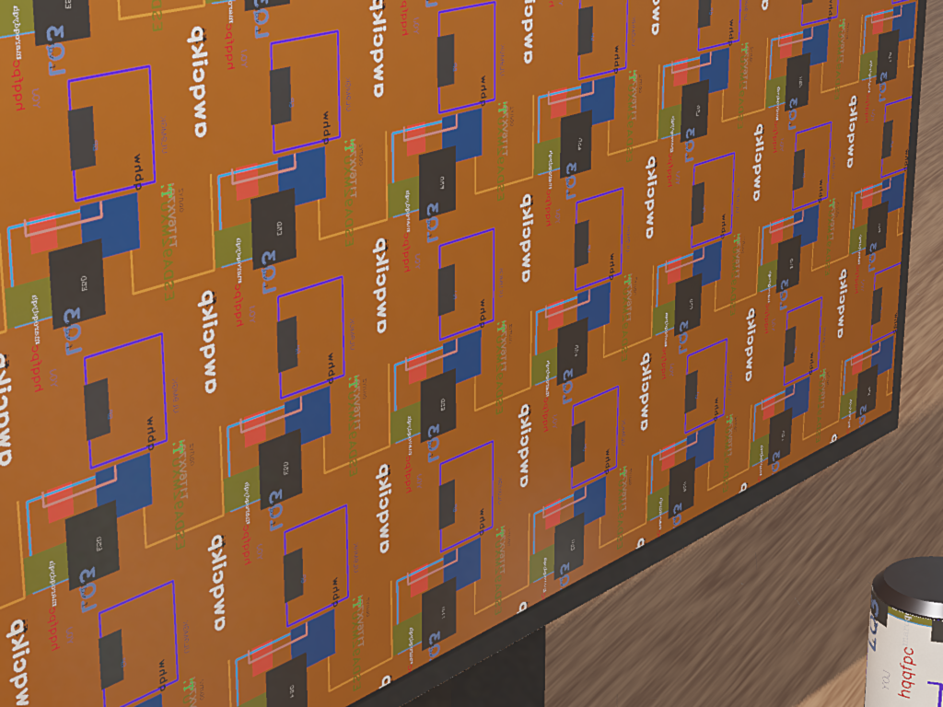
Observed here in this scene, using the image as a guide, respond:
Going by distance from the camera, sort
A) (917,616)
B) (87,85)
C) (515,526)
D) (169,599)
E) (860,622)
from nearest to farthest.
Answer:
(87,85), (169,599), (515,526), (917,616), (860,622)

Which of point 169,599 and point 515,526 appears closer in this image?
point 169,599

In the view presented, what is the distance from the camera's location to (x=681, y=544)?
0.820m

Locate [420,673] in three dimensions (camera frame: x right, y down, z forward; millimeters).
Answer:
(-17, 106, 700)

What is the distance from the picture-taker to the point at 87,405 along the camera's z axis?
55.8cm

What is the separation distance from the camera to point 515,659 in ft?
2.495

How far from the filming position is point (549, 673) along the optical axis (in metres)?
1.023

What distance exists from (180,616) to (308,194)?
12.7cm

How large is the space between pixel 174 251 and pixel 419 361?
11.8 cm

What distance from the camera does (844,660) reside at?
3.403 ft

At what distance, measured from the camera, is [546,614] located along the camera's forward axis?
75.4cm

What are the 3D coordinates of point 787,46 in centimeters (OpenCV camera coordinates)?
(12.2, -11.8, 80.9)

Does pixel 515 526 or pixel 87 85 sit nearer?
pixel 87 85

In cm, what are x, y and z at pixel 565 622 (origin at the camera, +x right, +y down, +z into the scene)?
(4.8, 13.8, 107.8)

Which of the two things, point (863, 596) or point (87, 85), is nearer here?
point (87, 85)

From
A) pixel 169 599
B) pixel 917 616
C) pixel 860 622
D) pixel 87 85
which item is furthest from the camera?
pixel 860 622

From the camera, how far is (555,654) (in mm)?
1043

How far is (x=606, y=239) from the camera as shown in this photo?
0.736 m

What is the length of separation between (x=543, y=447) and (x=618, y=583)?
0.275 ft

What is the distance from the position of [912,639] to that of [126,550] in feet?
1.101

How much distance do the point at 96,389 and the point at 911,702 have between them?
0.374m

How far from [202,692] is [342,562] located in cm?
6.5

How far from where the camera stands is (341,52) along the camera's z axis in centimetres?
60.9
